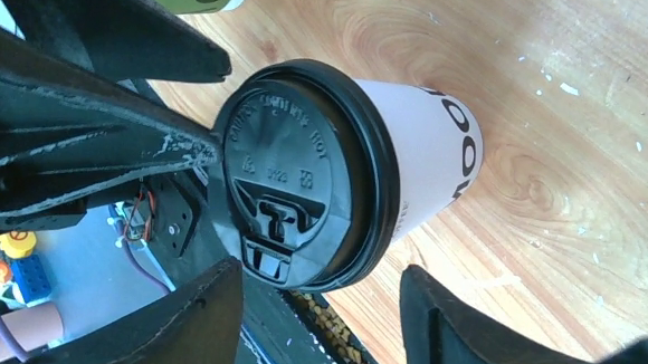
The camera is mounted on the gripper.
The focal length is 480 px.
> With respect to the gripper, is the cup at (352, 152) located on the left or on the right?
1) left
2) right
2)
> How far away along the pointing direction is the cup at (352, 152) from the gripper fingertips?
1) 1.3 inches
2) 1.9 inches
1)
